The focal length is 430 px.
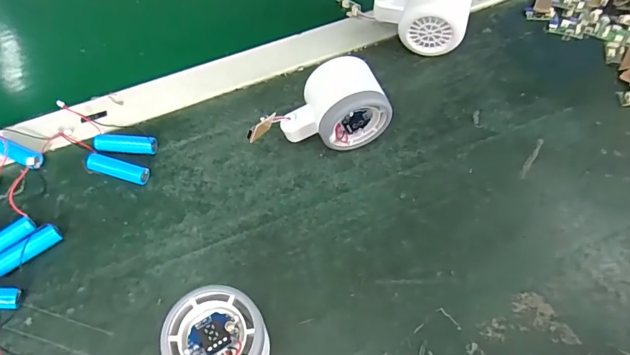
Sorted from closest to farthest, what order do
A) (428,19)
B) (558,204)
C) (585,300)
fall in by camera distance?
(585,300)
(558,204)
(428,19)

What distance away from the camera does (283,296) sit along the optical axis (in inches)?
12.05

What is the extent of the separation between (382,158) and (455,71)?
12.2cm

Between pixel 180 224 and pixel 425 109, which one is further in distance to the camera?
pixel 425 109

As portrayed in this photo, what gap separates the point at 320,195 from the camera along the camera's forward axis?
0.35 meters

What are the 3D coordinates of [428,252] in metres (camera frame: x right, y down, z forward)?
(0.083, 0.056, 0.322)

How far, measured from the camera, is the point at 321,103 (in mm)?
351

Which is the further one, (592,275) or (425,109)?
(425,109)

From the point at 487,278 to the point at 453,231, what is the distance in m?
0.04

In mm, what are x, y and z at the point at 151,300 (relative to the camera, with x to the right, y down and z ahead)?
(-118, 88, 301)

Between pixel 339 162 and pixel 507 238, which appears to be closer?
pixel 507 238

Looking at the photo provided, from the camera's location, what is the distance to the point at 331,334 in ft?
0.96

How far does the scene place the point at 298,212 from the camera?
340 mm

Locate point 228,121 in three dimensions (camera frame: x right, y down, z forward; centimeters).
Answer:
(-7.7, -5.0, 38.4)

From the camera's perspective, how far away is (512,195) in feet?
1.15

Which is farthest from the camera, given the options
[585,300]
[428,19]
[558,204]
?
[428,19]

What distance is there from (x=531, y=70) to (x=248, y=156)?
274mm

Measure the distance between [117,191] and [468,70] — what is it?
13.09 inches

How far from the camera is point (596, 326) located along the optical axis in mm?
296

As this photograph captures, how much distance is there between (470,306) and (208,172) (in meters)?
0.22

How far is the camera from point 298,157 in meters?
0.37

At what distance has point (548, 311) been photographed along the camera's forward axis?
0.30 meters

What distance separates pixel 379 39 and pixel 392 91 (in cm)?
6.6
